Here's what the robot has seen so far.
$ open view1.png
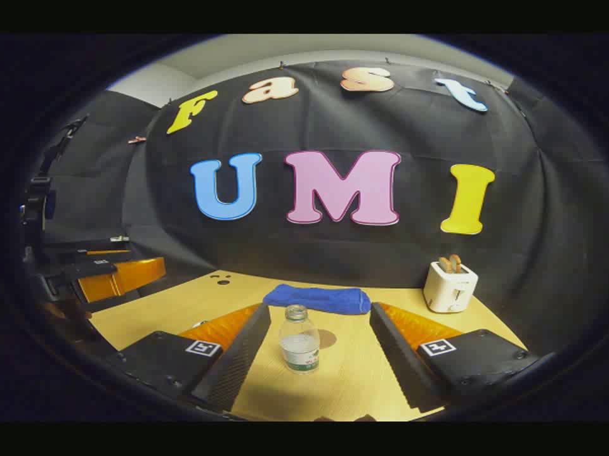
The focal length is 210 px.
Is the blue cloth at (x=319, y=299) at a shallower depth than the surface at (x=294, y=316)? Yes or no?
no
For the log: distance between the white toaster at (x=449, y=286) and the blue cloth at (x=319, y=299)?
around 42.6 centimetres
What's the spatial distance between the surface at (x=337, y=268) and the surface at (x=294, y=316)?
around 48.0 centimetres
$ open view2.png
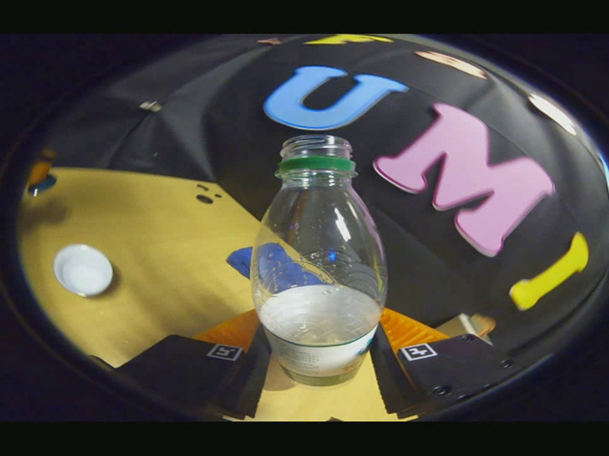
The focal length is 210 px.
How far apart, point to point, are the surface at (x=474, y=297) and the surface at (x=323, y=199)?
around 54.4 centimetres
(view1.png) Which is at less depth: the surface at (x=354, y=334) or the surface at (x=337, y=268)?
the surface at (x=354, y=334)
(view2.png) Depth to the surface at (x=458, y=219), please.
around 34.2 centimetres
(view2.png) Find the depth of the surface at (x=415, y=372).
around 4.9 centimetres
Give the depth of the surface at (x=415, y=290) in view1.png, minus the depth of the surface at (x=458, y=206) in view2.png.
34.3 centimetres
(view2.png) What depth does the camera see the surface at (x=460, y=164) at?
around 31.6 centimetres
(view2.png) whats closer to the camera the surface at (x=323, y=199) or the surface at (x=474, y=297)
the surface at (x=323, y=199)
